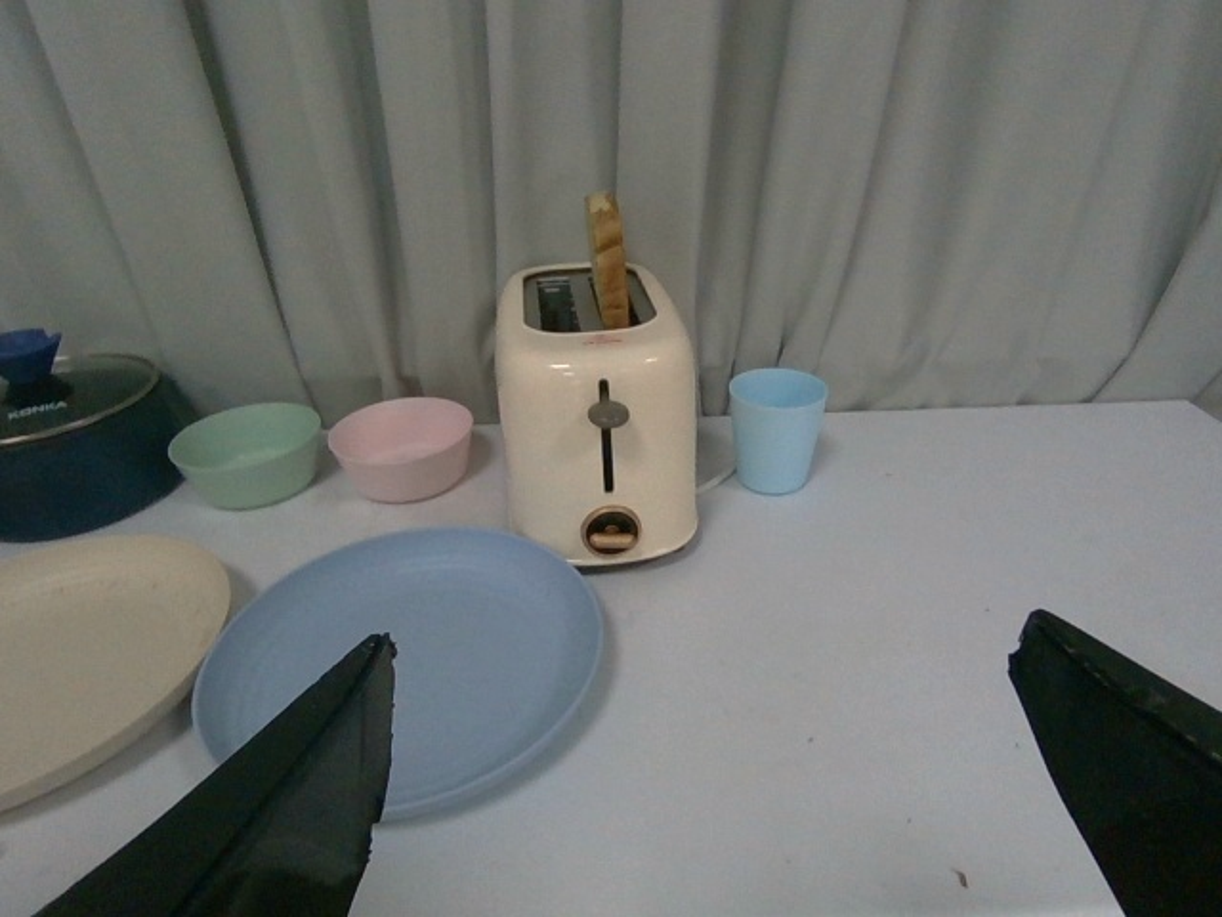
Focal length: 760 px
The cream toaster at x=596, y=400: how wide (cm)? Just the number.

12.8

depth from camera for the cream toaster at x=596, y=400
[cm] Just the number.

46.4

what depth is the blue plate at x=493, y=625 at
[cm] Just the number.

48.9

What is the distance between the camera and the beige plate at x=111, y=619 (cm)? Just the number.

49.7

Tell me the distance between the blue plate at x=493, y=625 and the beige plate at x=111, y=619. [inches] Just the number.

10.0

